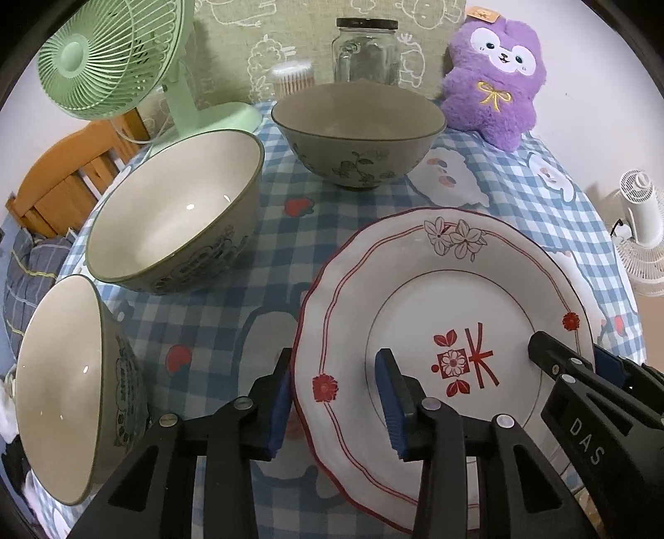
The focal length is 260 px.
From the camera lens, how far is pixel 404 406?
0.074m

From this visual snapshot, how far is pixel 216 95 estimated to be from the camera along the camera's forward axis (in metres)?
0.295

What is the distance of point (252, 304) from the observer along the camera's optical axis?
15.1 centimetres

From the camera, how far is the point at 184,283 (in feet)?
0.365

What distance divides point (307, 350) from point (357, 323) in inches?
1.21

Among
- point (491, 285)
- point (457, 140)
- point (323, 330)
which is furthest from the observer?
point (457, 140)

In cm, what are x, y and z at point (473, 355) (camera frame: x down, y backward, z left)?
(3.7, -12.4, -7.7)

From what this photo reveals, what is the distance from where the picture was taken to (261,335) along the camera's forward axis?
141 mm

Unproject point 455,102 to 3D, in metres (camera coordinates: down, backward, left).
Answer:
(-0.235, -0.229, -0.150)

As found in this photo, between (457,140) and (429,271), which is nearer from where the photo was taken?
(429,271)

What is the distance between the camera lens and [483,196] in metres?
0.192

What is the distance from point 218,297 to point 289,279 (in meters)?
0.049

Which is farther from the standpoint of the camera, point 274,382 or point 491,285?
point 491,285

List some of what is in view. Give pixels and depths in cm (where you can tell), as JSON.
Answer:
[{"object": "glass jar", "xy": [365, 50]}, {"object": "white plate", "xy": [440, 315], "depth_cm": 13.5}, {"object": "wooden chair", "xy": [67, 178]}, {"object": "purple plush toy", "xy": [498, 79]}, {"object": "green desk fan", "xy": [112, 62]}]

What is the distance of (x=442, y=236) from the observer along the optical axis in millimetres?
138

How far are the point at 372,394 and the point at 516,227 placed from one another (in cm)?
18.3

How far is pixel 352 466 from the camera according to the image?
0.277 feet

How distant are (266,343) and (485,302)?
0.132 meters
